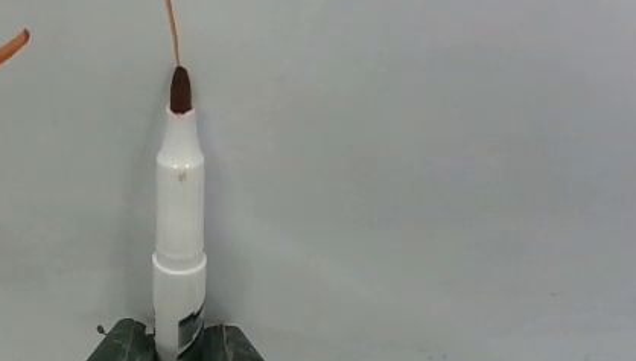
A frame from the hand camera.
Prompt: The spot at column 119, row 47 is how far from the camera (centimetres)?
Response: 10.0cm

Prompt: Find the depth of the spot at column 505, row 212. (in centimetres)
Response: 13.0cm

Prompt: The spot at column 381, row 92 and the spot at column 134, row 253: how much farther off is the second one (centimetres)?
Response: 2.3cm

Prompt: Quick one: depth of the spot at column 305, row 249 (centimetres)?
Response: 13.3cm

